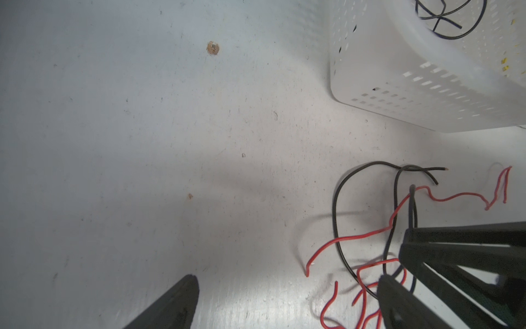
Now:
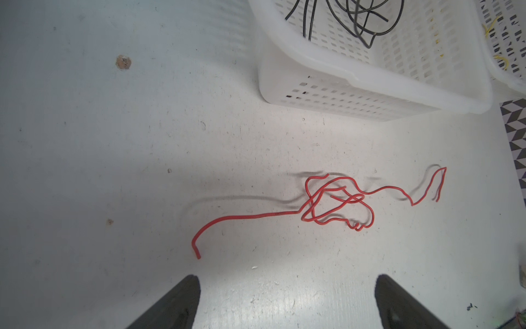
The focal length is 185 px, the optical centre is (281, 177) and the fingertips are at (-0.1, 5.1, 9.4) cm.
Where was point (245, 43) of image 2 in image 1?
[317, 39]
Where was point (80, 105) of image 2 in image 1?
[175, 84]
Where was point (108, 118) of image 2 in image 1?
[196, 99]
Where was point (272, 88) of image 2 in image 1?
[345, 86]
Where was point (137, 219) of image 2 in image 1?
[212, 198]
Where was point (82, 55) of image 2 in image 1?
[181, 38]
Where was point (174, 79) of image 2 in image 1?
[253, 68]
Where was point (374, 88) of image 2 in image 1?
[484, 91]
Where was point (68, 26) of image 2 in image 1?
[172, 12]
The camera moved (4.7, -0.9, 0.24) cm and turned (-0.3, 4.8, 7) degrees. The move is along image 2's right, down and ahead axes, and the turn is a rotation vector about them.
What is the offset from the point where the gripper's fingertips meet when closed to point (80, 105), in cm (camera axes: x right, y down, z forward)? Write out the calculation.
In image 1: (175, 84)
Lens distortion: small
Corrected for the turn = (175, 84) rotated by (0.3, -4.8, -7) degrees = (141, 93)
Disparity in x = 141 - 80 = 61 px
Pixels from centre = 141 - 281 = -140 px
Depth = (focal length · move right - pixels from centre · move ahead) / disparity = (185 · 4.7 - (-140) · 0.24) / 61 = (869.5 - (-33.6)) / 61 = 903.1 / 61 = 14.8 cm
Right of the camera ≈ -16.2 cm
Down from the camera ≈ -5.4 cm
From the fingertips = (right, down, depth) - fingertips = (-16.2, -5.4, 14.8) - (-0.1, 5.1, 9.4) = (-16.1, -10.5, 5.4) cm
Would closing now pinch that exact spot? no
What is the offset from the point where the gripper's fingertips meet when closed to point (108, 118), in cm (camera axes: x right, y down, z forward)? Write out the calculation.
In image 1: (196, 99)
Lens distortion: small
Corrected for the turn = (196, 99) rotated by (0.3, -4.8, -7) degrees = (167, 107)
Disparity in x = 167 - 108 = 59 px
Pixels from centre = 167 - 281 = -114 px
Depth = (focal length · move right - pixels from centre · move ahead) / disparity = (185 · 4.7 - (-114) · 0.24) / 59 = (869.5 - (-27.36)) / 59 = 896.86 / 59 = 15.2 cm
Right of the camera ≈ -14.3 cm
Down from the camera ≈ -4.6 cm
From the fingertips = (right, down, depth) - fingertips = (-14.3, -4.6, 15.2) - (-0.1, 5.1, 9.4) = (-14.2, -9.7, 5.8) cm
Would closing now pinch that exact spot? no
